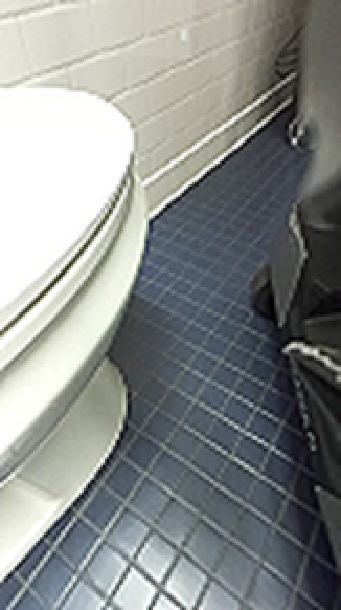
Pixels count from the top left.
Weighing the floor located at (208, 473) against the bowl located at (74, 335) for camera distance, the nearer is the bowl.
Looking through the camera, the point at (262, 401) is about 63.8 centimeters away.
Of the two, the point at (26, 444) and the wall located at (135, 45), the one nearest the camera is the point at (26, 444).
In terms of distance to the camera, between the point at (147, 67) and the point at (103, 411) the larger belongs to the point at (147, 67).
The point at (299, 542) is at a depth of 49.0 centimeters.
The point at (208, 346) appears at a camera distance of 72.8 centimeters.
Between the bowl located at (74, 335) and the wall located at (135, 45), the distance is 77.0 centimeters.
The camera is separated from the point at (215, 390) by 65.7 centimeters.
